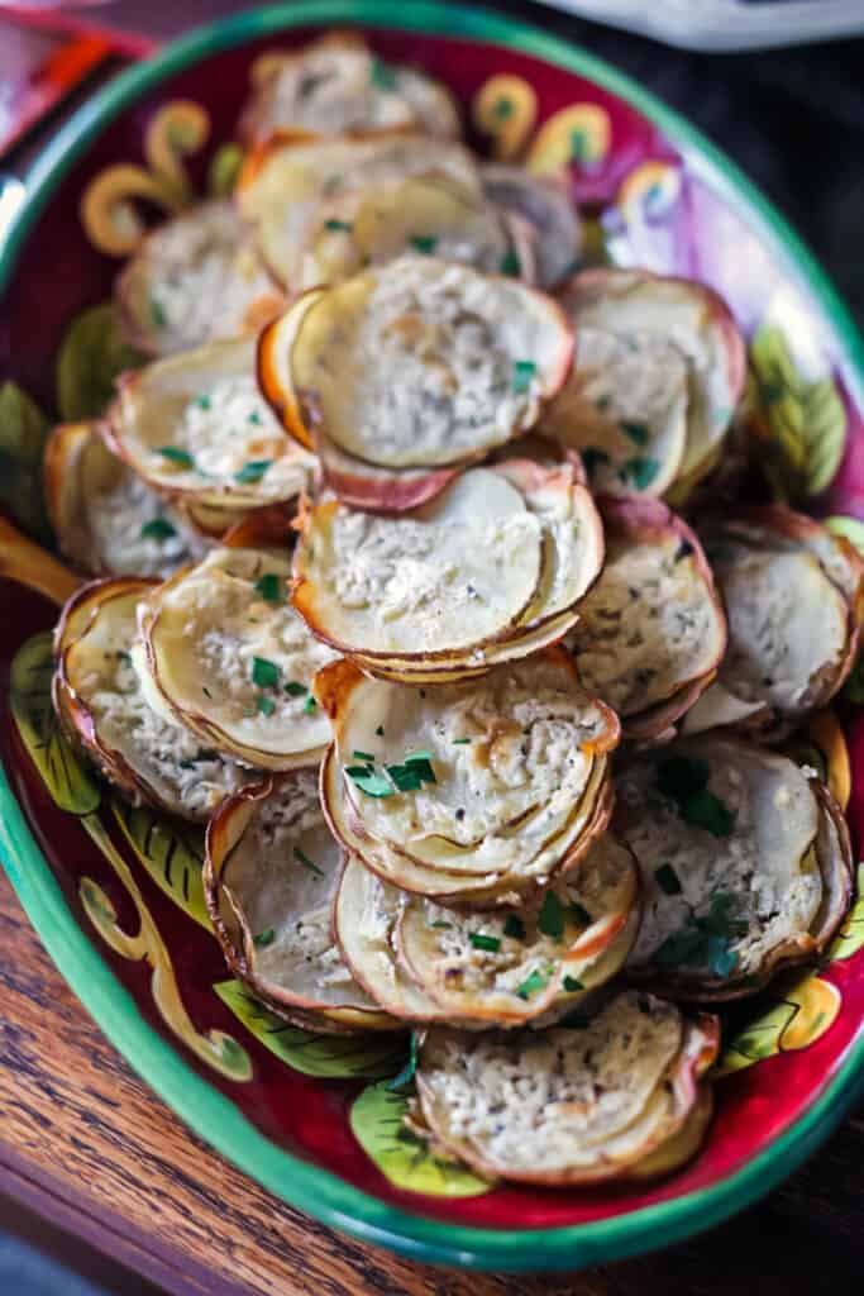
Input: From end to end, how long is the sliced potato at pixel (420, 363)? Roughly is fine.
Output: ~3 inches
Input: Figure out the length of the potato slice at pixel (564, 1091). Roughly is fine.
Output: ~2 inches
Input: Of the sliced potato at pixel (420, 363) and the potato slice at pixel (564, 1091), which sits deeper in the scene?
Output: The sliced potato
